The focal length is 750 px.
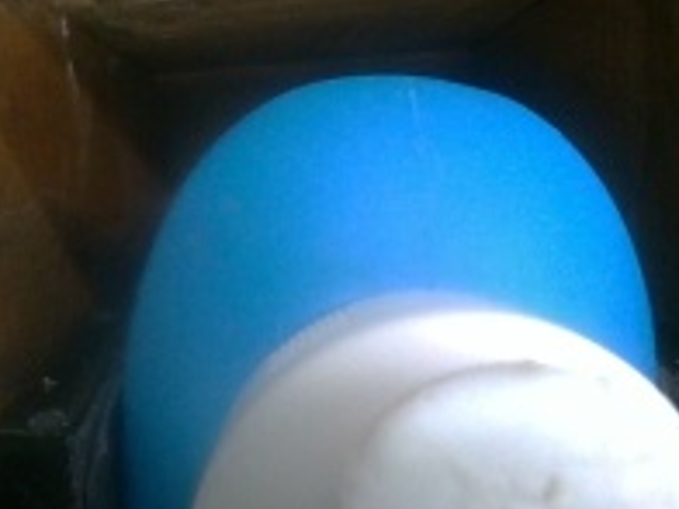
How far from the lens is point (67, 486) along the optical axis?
0.224 ft

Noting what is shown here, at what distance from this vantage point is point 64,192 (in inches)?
4.05

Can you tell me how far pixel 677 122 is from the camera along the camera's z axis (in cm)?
10.9

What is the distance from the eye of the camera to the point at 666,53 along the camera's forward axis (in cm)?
10.8

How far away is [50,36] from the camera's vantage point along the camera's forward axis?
0.330ft
